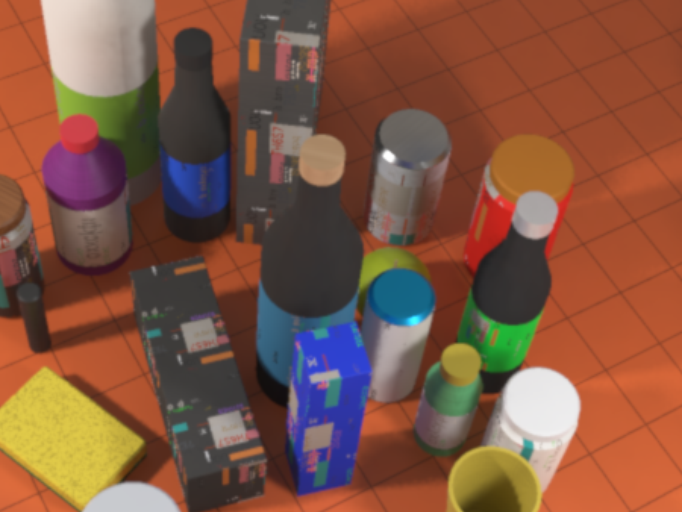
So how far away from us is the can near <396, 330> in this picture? The camera is 103.9 centimeters from the can near <396, 330>.
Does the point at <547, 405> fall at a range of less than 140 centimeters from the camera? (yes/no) Yes
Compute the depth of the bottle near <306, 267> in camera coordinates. It's roughly 96.5 centimeters from the lens.
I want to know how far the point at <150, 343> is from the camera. Somewhere near 107.6 centimeters.
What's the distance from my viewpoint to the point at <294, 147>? It's about 109.9 centimeters away.
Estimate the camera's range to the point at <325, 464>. It's about 104.9 centimeters away.
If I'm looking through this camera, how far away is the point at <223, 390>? That's 105.8 centimeters.
